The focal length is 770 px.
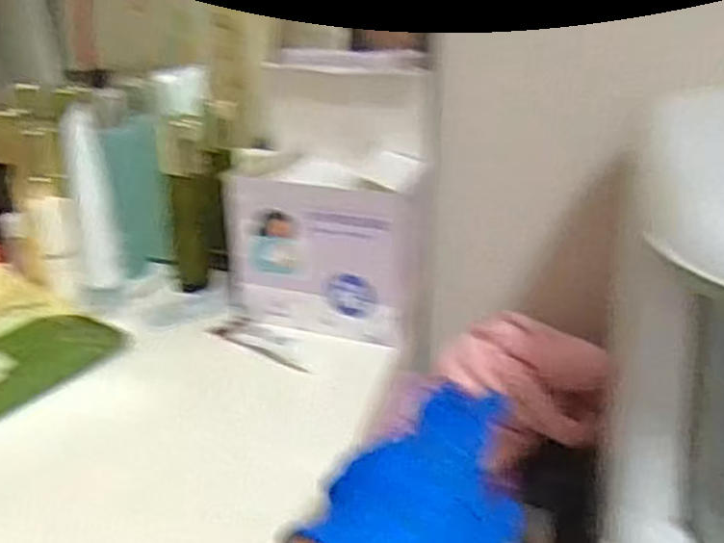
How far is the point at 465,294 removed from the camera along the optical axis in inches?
27.29

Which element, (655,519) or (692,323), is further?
(655,519)

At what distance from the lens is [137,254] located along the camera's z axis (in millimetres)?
740

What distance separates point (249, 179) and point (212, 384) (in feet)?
0.532

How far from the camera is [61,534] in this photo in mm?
468

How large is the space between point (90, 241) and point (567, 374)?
1.302 feet

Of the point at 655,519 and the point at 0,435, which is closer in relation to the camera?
the point at 655,519

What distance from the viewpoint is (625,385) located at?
1.351ft

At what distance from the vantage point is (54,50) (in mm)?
1114

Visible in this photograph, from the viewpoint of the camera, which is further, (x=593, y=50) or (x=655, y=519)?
(x=593, y=50)

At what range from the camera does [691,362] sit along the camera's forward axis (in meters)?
0.374

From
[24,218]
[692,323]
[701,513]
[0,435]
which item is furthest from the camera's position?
[24,218]

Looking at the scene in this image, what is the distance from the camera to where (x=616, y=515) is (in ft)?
1.392

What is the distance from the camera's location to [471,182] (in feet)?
2.189

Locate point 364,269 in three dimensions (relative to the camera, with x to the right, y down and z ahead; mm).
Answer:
(2, -2, 605)

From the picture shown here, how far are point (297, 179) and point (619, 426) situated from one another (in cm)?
30.4

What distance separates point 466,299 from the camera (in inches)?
27.36

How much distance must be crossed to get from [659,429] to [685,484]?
0.101ft

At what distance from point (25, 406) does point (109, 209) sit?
0.615ft

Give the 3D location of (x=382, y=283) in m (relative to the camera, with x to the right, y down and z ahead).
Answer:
(0.016, 0.009, 0.606)

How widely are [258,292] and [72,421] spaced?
0.184 meters

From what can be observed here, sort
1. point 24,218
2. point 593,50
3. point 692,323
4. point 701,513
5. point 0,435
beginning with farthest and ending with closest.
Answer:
point 24,218 > point 593,50 > point 0,435 > point 701,513 > point 692,323

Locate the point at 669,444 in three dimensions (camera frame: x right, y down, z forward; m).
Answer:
(0.155, 0.087, 0.400)
